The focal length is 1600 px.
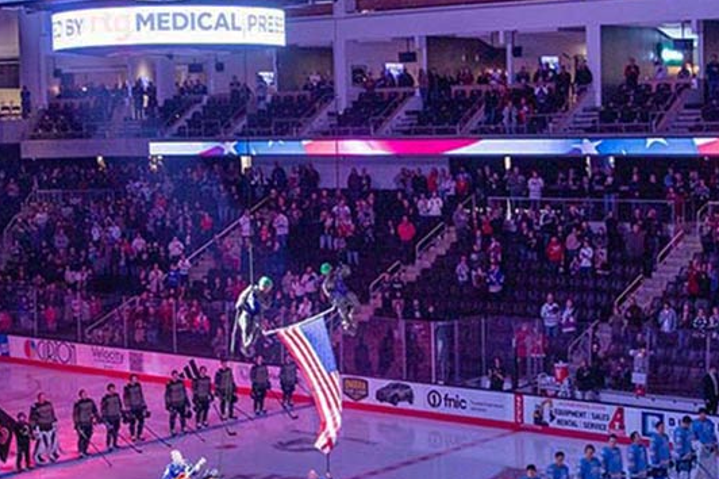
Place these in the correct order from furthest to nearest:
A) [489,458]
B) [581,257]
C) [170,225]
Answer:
1. [170,225]
2. [581,257]
3. [489,458]

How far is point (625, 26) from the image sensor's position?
4075 cm

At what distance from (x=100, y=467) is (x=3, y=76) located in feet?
97.6

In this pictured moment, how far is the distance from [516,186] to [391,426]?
32.2 feet

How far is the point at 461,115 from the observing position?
42.1 m

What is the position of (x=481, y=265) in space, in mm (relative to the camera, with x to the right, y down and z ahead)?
(2732, 588, 35554)

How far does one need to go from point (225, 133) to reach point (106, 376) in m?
11.2

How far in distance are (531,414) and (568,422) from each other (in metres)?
0.87

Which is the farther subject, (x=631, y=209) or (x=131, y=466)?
(x=631, y=209)

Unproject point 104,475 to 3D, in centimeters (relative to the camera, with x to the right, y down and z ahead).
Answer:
(-444, 412, 2808)

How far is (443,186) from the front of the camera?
42417 millimetres

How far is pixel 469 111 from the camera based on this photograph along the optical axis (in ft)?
138

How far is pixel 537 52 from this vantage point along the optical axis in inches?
1961

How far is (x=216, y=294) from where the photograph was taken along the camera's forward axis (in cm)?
3773

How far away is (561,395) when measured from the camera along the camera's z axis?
30360 mm

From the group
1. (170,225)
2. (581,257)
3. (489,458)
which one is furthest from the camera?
(170,225)

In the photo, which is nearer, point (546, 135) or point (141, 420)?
point (141, 420)

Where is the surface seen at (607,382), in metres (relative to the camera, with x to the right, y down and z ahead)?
(4.70, 2.70, 30.02)

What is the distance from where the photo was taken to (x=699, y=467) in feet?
84.2

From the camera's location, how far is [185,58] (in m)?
54.2

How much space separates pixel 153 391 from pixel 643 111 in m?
13.3

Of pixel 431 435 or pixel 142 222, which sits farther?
pixel 142 222

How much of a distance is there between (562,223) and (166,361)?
9612mm
